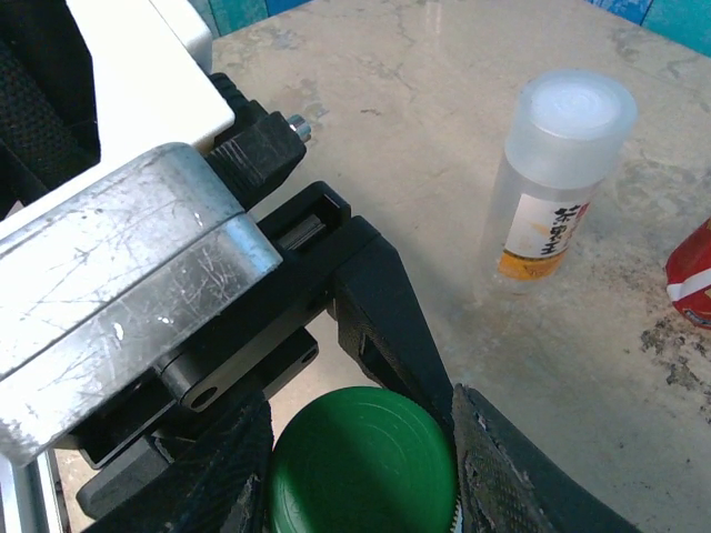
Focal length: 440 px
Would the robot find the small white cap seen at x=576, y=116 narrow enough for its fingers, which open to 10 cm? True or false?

true

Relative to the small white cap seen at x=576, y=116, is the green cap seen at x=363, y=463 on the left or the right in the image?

left

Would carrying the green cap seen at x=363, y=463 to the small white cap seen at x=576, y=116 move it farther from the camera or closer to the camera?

farther

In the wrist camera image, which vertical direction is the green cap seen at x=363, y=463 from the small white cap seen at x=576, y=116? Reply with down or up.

down

